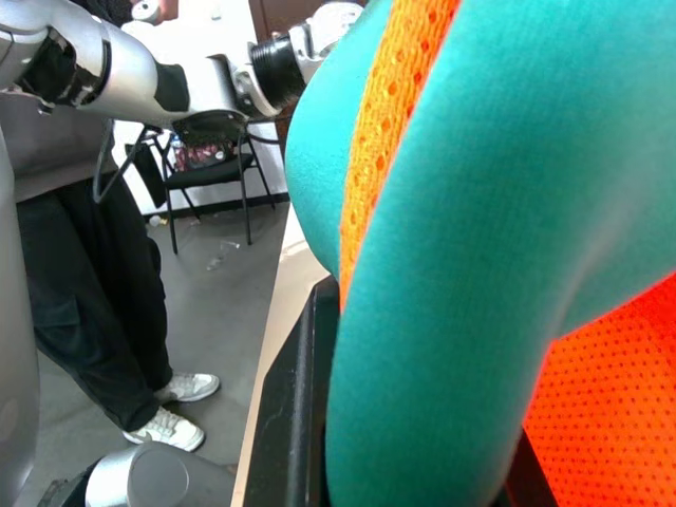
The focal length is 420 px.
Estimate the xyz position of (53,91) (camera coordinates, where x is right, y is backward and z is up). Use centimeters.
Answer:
(-18.3, -27.0, 10.6)

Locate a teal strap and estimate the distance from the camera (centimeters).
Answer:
(465, 265), 4.9 centimeters

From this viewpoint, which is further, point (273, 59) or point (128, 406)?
point (128, 406)

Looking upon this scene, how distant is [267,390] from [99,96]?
30.5 cm

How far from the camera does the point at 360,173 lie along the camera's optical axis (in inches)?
2.46

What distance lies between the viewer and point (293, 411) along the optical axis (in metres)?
0.061

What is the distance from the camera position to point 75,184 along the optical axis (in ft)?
2.695

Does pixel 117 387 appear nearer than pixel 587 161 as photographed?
No

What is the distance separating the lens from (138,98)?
0.311m

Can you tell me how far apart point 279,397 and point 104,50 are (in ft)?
1.021

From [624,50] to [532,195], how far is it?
1.9 centimetres

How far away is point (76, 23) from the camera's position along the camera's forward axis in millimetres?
268

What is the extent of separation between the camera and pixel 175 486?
0.375 meters

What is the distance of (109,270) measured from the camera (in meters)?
0.903

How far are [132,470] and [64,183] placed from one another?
0.653 meters

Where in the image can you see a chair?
(217, 174)

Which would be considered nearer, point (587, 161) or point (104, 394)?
point (587, 161)

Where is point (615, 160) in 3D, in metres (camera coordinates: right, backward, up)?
(0.035, -0.051, 0.011)

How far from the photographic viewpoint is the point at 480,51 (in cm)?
4.8
